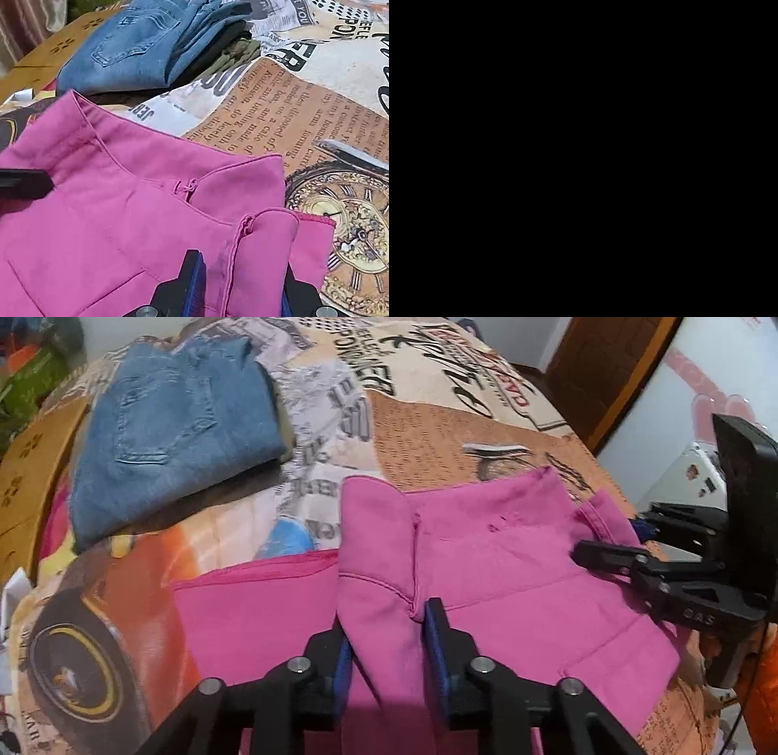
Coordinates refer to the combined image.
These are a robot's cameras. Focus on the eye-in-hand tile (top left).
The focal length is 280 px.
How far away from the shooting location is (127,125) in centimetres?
18.8

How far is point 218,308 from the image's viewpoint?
9.3 centimetres

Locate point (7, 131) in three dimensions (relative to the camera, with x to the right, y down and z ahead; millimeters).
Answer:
(-263, -45, 334)

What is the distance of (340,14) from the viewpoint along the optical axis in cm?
46.8

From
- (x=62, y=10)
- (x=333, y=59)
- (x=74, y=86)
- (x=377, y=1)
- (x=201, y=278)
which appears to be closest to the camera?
(x=201, y=278)

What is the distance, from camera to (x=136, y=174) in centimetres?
17.6

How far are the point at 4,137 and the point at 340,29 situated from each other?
578mm

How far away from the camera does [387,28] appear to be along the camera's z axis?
387 mm

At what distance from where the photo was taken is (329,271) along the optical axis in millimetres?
139

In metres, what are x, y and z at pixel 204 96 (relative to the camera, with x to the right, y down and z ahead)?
(0.008, -0.060, 0.272)

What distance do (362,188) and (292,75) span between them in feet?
0.47

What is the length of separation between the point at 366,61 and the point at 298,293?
11.83 inches

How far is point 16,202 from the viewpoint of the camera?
168 mm

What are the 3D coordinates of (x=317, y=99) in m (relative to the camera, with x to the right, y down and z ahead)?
(0.119, -0.061, 0.259)

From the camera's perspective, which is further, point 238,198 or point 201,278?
point 238,198

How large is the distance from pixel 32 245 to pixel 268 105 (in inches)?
9.01

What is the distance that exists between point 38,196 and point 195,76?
24.8 cm

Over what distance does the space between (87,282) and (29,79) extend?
27.35 inches

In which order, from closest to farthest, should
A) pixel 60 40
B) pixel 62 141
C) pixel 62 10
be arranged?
pixel 62 141, pixel 60 40, pixel 62 10

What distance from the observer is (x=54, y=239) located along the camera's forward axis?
0.485 ft

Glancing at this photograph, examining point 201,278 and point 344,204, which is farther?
point 344,204

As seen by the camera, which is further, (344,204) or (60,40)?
(60,40)

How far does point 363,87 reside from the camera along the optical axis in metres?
0.26
